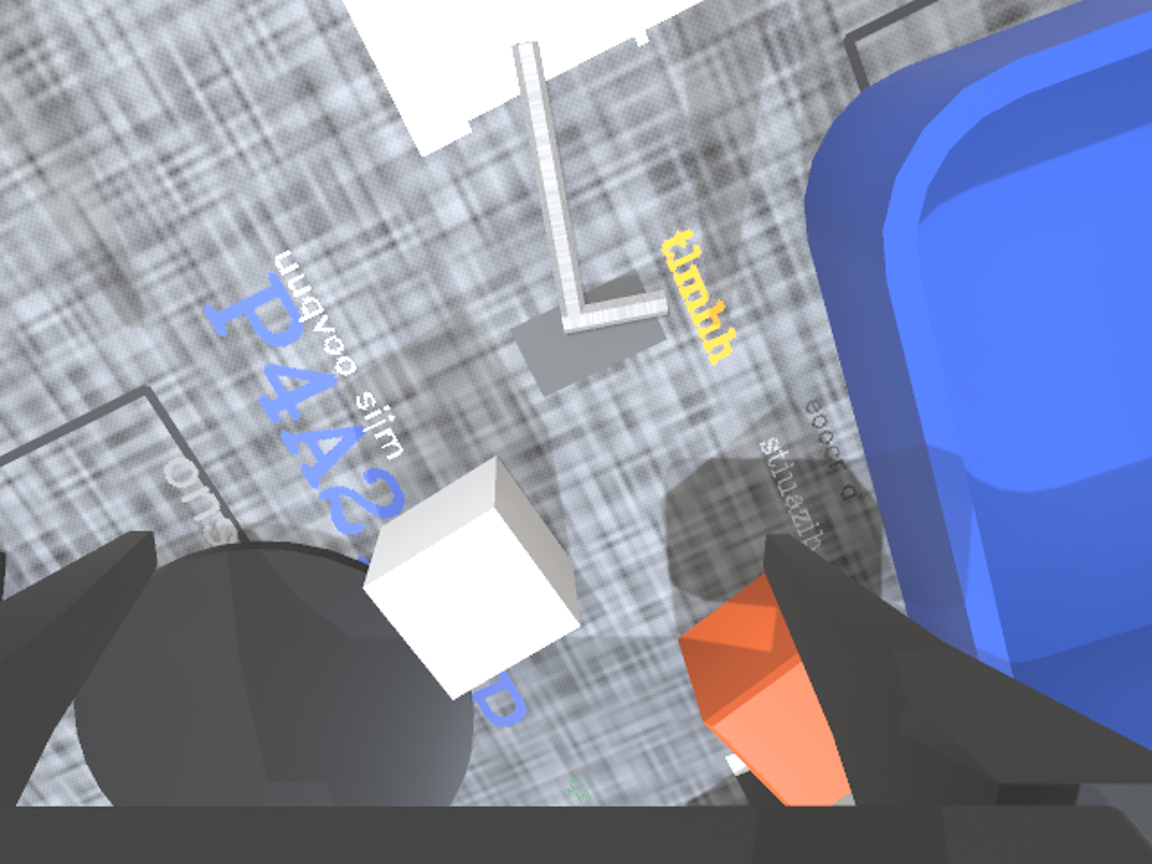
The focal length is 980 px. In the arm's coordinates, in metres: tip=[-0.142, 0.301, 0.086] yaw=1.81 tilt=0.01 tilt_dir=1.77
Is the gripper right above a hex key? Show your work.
Hex key: at (558, 209)
Spot straight below the gripper: (462, 540)
Offset right in the image ≈ 0.017 m
Offset up in the image ≈ 0.057 m
Image right, in the arm's axes = (cos(yaw), sin(yaw)) = (cos(1.81), sin(1.81)) = (-0.237, 0.972)
Image up, in the arm's axes = (-sin(yaw), cos(yaw)) = (-0.972, -0.237)
Move = offset right × image right + offset up × image up = 0.017 × (-0.237, 0.972) + 0.057 × (-0.972, -0.237) = (-0.059, 0.003) m
Target = tip + move = (-0.142, 0.301) + (-0.059, 0.003) = (-0.201, 0.304) m
Length of the move = √((-0.059)² + 0.003²) = 0.059 m
Lined up (within 0.02 m)? 0.059 ≥ 0.02, so no
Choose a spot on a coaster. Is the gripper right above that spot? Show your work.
Coaster: at (269, 692)
Spot straight below the gripper: (462, 540)
Offset right in the image ≈ -0.045 m
Offset up in the image ≈ -0.050 m
Image right, in the arm's axes = (cos(yaw), sin(yaw)) = (cos(1.81), sin(1.81)) = (-0.237, 0.972)
Image up, in the arm's axes = (-sin(yaw), cos(yaw)) = (-0.972, -0.237)
Move = offset right × image right + offset up × image up = -0.045 × (-0.237, 0.972) + (-0.050) × (-0.972, -0.237) = (0.059, -0.032) m
Target = tip + move = (-0.142, 0.301) + (0.059, -0.032) = (-0.083, 0.269) m
Length of the move = √(0.059² + (-0.032)²) = 0.067 m
Lined up (within 0.02 m)? 0.067 ≥ 0.02, so no
